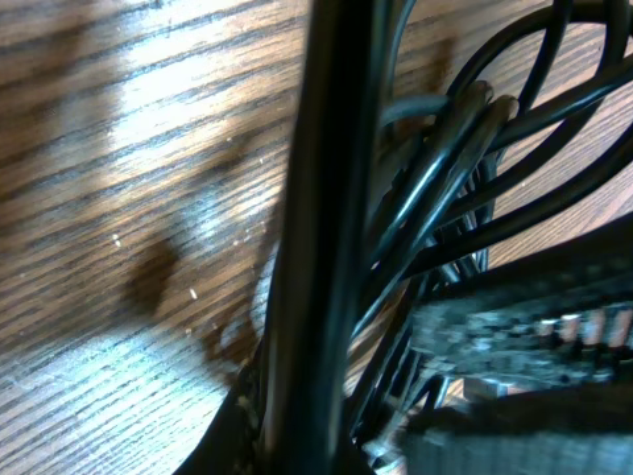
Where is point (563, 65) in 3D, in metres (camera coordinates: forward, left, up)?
(0.146, -0.081, 0.057)

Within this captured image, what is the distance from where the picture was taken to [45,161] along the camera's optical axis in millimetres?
69

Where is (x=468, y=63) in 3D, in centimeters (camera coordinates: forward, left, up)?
(11.9, -4.1, 4.7)

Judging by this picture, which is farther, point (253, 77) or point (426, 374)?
point (426, 374)

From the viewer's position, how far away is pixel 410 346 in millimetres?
125

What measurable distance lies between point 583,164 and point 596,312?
0.398ft

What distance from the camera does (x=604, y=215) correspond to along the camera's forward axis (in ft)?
0.731

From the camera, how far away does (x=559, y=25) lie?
12.5 cm

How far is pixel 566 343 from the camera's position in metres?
0.093

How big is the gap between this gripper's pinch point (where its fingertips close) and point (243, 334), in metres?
0.023

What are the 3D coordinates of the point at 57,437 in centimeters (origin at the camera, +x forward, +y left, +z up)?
(9.2, 5.8, -4.5)

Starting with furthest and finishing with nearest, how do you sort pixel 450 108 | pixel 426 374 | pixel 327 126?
pixel 426 374
pixel 450 108
pixel 327 126

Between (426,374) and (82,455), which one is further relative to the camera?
(426,374)

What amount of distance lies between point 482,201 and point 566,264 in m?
0.030

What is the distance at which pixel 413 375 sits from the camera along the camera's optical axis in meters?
0.129

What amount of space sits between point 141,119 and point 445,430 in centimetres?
7.5

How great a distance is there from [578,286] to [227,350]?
0.262ft

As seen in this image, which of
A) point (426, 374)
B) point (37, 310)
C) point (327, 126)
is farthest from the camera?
point (426, 374)

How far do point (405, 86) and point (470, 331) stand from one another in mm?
62

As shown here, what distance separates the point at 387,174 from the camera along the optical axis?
0.097 metres

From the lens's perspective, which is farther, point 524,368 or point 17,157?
point 524,368

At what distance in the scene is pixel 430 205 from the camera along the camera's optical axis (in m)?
0.096

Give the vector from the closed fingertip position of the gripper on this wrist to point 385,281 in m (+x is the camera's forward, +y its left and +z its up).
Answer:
(0.005, -0.023, 0.024)

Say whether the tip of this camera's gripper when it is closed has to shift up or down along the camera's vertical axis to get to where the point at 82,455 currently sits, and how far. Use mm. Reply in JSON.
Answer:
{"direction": "down", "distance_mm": 18}

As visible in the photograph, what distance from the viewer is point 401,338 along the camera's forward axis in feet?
0.412

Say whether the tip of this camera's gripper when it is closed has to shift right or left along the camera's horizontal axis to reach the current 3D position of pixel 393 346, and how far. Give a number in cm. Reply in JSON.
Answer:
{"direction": "right", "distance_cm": 3.0}
